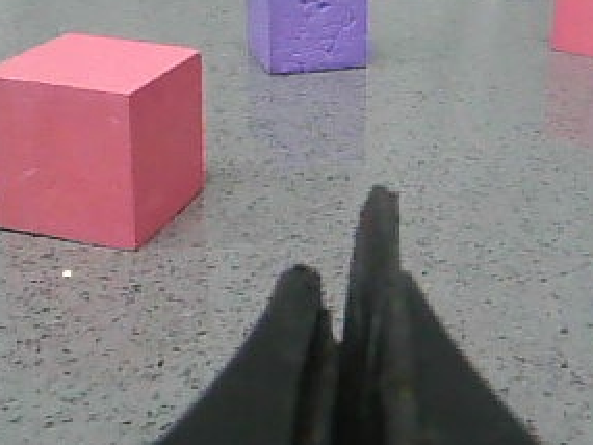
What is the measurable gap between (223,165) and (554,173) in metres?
0.145

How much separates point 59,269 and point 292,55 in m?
0.247

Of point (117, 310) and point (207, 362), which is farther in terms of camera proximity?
point (117, 310)

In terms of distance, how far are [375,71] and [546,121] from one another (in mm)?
118

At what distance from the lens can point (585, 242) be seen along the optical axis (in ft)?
1.241

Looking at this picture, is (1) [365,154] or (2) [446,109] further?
(2) [446,109]

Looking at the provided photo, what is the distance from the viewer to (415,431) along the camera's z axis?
0.084 meters

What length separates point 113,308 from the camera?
33.9 cm

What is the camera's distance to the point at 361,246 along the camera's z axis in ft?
0.456

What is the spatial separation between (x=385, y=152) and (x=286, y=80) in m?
0.123

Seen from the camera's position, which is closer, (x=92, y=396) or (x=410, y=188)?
(x=92, y=396)

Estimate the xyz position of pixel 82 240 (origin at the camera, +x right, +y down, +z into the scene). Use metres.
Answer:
(-0.078, 0.006, 0.382)

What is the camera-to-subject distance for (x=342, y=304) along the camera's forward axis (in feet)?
1.139

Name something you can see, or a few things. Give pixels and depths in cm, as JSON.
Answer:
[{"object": "red cube", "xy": [96, 136], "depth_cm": 36.1}]

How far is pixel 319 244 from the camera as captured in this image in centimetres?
37.9

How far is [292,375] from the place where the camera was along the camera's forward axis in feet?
0.315

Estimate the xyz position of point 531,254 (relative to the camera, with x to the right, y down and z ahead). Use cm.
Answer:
(8.5, 1.2, 37.0)

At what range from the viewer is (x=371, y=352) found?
0.106 m
